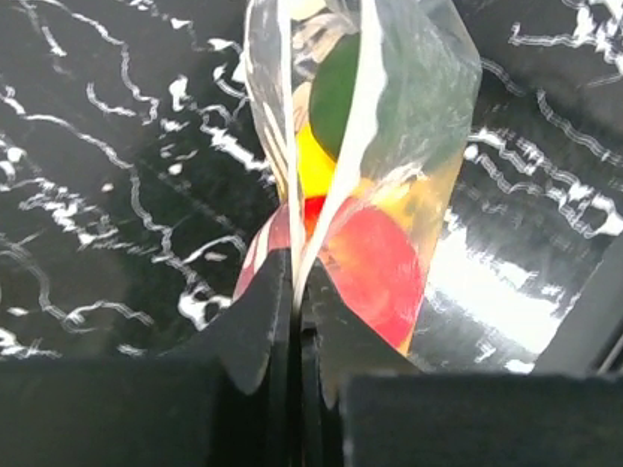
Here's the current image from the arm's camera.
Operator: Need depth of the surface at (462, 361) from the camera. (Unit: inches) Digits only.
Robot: 14.2
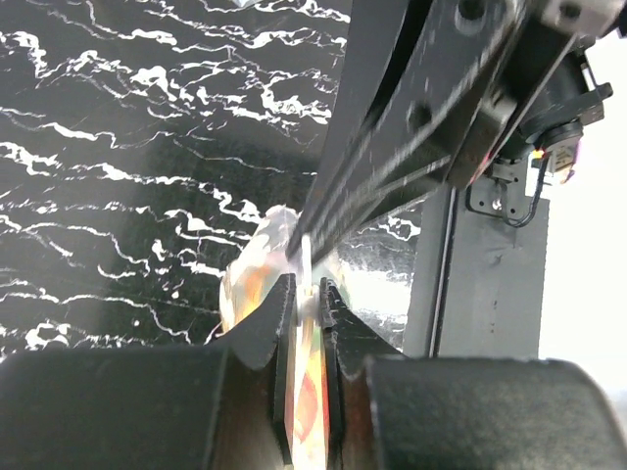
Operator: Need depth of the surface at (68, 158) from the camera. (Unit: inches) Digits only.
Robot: 16.7
